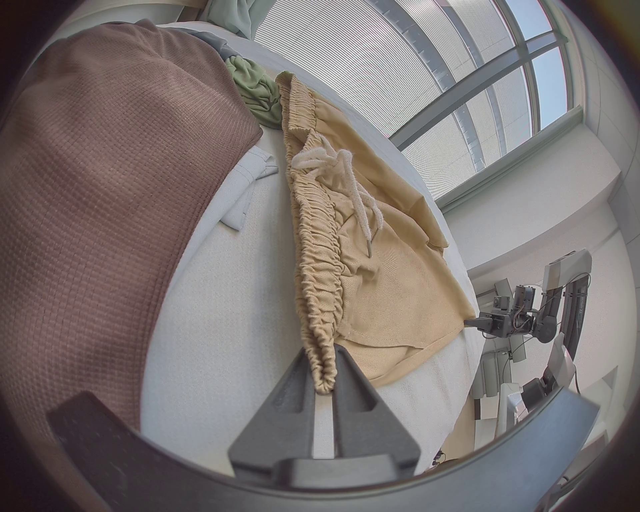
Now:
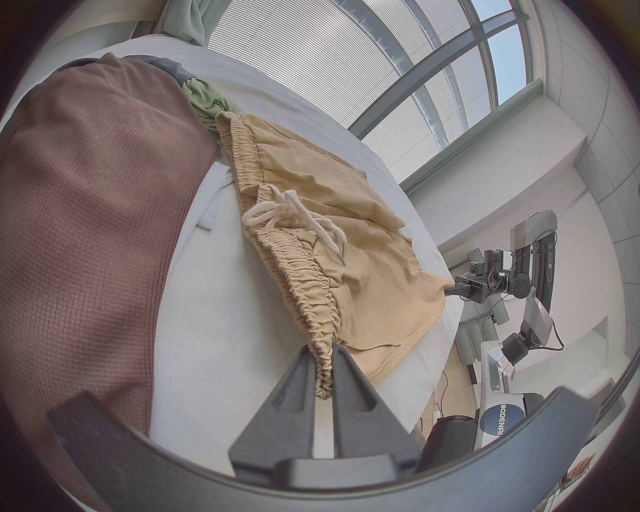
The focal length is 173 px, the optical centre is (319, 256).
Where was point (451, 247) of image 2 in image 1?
[479, 274]
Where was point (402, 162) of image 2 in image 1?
[437, 179]
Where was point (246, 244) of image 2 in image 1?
[283, 256]
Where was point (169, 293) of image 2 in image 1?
[168, 316]
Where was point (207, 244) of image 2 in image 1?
[231, 250]
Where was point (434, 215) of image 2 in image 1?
[465, 238]
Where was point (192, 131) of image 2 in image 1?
[230, 108]
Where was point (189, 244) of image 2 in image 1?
[205, 247]
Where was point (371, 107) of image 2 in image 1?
[411, 120]
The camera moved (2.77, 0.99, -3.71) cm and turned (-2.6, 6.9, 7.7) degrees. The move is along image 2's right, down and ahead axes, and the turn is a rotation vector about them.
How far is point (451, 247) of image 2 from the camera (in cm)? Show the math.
Same point in image 1: (479, 274)
Lens distortion: too large to triangulate
Depth by eye ≈ 200.0 cm
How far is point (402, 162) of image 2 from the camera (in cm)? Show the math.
Same point in image 1: (437, 179)
Lens distortion: too large to triangulate
Depth by eye ≈ 162.5 cm
